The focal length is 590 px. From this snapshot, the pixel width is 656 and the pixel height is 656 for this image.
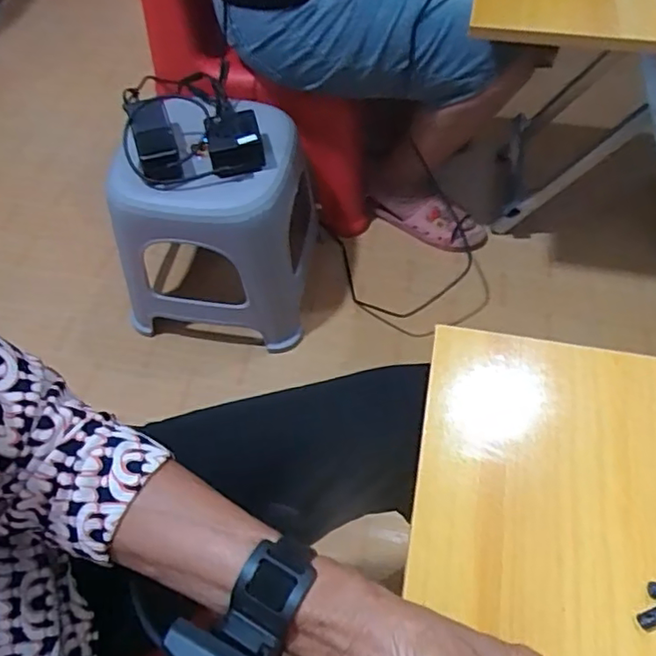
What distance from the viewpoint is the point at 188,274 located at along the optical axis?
1062mm

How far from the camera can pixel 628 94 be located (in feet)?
3.657

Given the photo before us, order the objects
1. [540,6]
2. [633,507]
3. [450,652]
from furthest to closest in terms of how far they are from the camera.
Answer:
[540,6] > [633,507] > [450,652]

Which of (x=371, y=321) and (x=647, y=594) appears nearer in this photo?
(x=647, y=594)

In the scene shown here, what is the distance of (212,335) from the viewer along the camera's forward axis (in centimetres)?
103.9

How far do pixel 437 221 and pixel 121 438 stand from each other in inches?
34.55

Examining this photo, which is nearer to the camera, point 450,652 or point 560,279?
point 450,652

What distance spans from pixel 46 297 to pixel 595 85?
3.660ft

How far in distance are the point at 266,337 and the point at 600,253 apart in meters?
0.661

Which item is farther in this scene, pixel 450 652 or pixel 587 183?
pixel 587 183

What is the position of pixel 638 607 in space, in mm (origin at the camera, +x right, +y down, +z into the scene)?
(172, 155, 330)

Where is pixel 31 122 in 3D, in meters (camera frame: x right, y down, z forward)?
(-0.778, -0.539, 1.532)

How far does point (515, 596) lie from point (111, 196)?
2.353 ft

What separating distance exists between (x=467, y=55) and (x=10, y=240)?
3.169ft

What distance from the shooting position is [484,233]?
115.3 cm

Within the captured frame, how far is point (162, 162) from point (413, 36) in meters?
0.387

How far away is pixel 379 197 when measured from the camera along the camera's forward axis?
1166mm

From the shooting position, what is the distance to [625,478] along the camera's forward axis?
372 millimetres

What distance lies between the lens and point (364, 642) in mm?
290

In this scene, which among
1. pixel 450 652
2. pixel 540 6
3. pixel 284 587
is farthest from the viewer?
pixel 540 6

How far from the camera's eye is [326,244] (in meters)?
1.164

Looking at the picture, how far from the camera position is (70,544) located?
0.339m

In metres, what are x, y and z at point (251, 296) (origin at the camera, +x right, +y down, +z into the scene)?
(-0.121, -0.050, 0.927)
